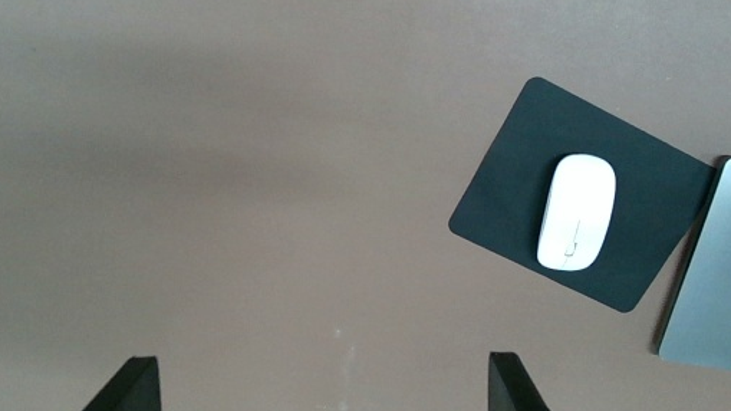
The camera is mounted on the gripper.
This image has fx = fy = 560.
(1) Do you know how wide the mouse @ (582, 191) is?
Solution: 0.059m
